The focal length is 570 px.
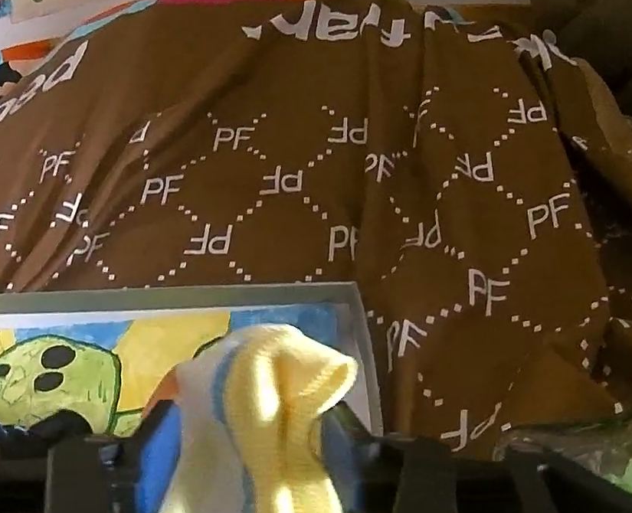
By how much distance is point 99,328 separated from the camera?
35.6cm

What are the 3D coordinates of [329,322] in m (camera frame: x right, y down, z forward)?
(0.009, 0.040, 0.343)

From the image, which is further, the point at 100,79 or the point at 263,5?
the point at 263,5

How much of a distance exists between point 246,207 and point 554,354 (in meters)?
0.261

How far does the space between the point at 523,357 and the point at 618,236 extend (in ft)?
0.495

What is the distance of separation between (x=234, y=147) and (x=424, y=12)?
283 mm

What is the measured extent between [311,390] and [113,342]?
250mm

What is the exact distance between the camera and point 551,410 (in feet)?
0.703

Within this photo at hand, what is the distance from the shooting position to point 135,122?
46.9cm

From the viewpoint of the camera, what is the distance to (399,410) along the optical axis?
0.863 ft

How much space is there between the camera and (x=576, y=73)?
491mm

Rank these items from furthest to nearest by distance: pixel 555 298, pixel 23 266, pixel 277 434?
pixel 23 266 → pixel 555 298 → pixel 277 434

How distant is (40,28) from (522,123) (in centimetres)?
93.7

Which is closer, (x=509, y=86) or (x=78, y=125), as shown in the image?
(x=509, y=86)

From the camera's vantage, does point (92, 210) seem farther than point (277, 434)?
Yes

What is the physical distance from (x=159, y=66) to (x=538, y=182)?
357 mm

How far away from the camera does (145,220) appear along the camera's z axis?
1.397 feet

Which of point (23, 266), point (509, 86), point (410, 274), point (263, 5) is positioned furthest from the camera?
point (263, 5)

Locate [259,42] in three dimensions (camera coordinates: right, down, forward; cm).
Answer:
(-5.0, -20.3, 50.9)

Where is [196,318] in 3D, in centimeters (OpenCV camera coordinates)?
(-7.6, 4.0, 35.7)

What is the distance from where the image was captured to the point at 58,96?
0.517 meters

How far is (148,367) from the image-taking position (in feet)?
1.081

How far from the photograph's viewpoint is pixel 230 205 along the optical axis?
1.413ft
